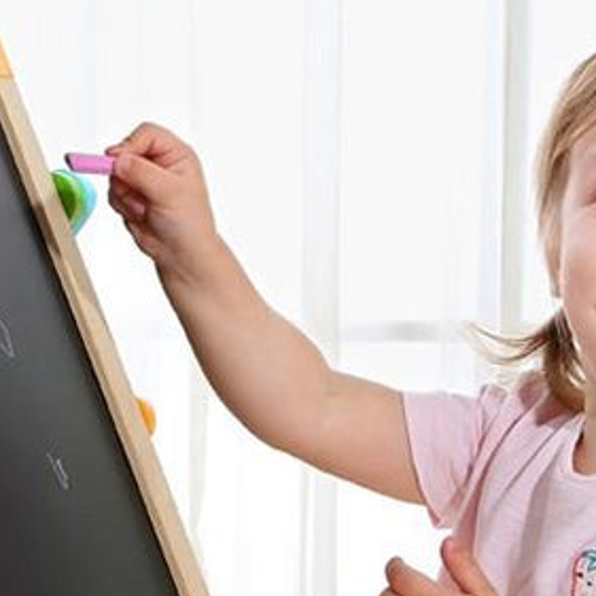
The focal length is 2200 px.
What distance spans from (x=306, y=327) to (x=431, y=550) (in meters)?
0.34

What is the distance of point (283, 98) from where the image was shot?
284cm

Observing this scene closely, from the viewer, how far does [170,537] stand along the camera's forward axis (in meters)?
1.04

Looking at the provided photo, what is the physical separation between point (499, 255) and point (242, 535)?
0.50 meters

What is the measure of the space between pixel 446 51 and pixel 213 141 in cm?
33

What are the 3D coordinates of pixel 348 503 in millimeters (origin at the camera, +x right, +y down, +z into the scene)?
(66, 269, 2887)

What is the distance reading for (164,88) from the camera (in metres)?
2.78

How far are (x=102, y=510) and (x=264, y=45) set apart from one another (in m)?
1.88

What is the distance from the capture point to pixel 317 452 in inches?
50.7

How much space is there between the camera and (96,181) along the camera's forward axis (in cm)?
270

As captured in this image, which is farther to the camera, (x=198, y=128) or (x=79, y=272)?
(x=198, y=128)

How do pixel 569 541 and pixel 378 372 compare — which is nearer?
pixel 569 541

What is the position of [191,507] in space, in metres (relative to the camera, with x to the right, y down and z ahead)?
(-0.13, 0.27, 2.78)

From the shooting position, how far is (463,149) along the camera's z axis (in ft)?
9.49

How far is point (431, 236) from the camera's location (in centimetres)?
289

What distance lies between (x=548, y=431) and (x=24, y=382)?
398 mm

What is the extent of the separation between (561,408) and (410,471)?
0.10 metres

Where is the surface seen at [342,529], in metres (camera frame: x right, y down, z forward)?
(0.06, 0.30, 2.89)

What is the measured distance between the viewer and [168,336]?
2.79m

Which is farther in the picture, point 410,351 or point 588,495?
point 410,351

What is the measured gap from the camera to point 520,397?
131 centimetres
